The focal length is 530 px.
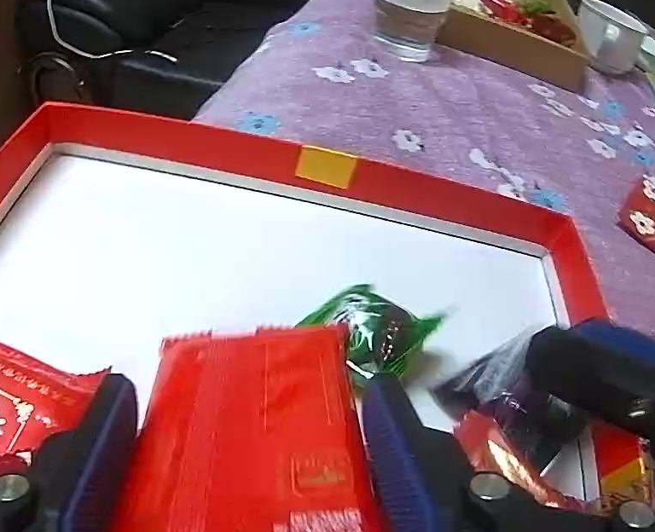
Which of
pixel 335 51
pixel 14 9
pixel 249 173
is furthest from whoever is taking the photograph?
pixel 14 9

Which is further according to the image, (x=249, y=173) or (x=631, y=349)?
(x=249, y=173)

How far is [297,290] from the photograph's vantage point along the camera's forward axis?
0.669 ft

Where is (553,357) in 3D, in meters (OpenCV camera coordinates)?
(0.064, 0.026, 0.137)

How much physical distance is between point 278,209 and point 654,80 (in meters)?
0.54

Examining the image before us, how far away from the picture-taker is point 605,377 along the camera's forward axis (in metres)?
0.12

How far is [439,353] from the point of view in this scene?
0.20 m

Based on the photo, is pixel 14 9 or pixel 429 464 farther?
pixel 14 9

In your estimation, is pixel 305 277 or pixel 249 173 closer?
pixel 305 277

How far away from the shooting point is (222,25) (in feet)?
3.93

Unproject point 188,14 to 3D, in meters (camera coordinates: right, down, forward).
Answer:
(-0.343, -0.652, 1.219)

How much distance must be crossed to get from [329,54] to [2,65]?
1.05 metres

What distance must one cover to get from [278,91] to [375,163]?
115mm

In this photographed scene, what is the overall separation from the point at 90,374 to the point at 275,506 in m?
0.10

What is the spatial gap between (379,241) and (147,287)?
0.335 feet

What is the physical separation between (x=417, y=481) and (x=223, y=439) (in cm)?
4.2

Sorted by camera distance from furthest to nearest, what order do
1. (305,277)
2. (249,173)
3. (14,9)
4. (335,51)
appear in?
(14,9) > (335,51) > (249,173) > (305,277)

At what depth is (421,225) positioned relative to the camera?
0.807ft

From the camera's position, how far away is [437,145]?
0.31 m

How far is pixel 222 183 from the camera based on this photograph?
0.770 feet

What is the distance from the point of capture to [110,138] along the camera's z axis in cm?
22.4

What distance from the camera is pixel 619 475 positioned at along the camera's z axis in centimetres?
16.0

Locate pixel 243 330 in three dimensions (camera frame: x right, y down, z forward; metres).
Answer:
(-0.030, 0.023, 0.188)
